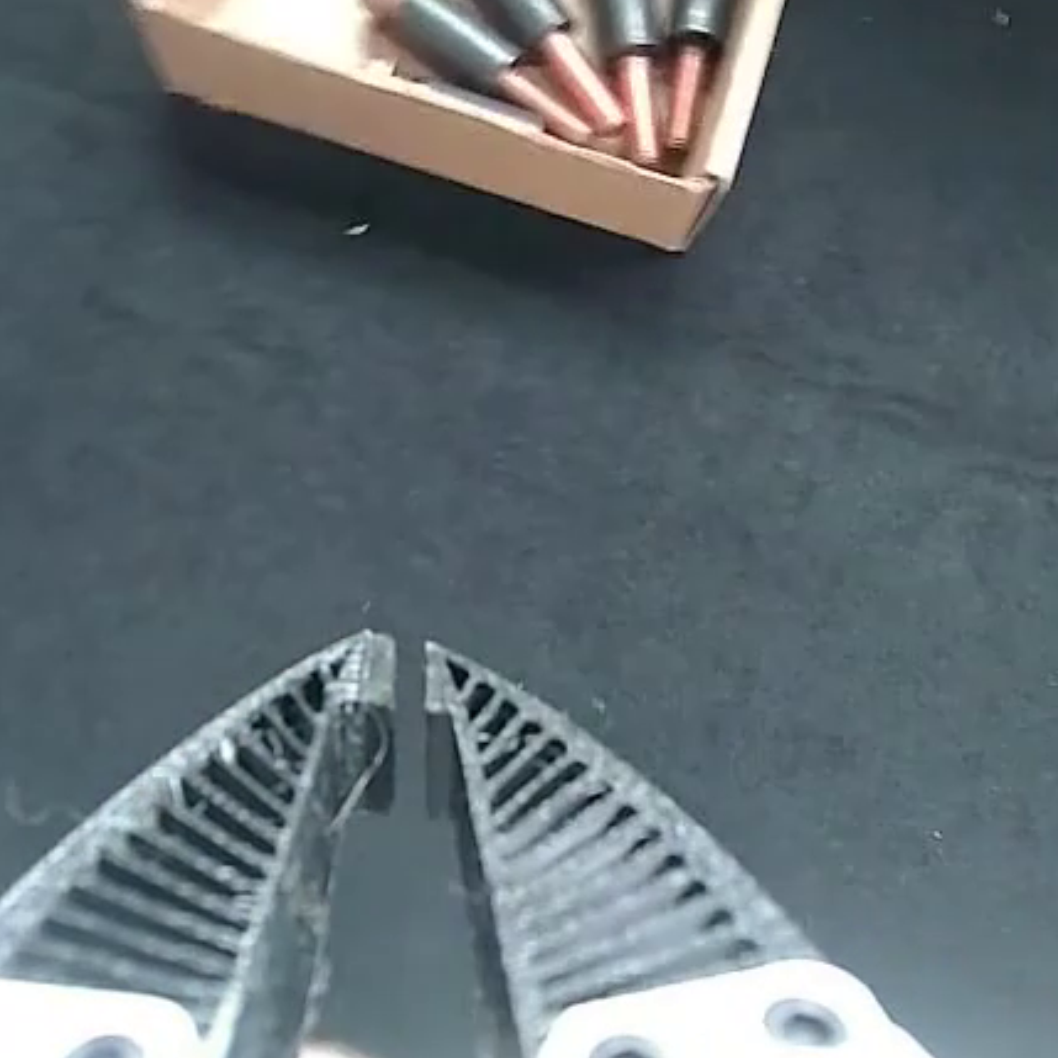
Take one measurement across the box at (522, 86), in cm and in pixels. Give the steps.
True size: about 16.0 cm
Opposite edges: (166, 86), (760, 86)
Apparent size = 760 - 166 = 594 px
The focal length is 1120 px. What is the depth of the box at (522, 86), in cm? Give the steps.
Distance from the camera = focal length * true size / apparent size = 1120 * 16.0 / 594 = 30.2 cm
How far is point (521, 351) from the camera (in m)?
0.322
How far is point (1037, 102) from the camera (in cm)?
34.6
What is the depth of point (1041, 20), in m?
0.351
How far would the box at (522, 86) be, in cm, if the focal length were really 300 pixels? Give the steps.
Distance from the camera = focal length * true size / apparent size = 300 * 16.0 / 594 = 8.1 cm
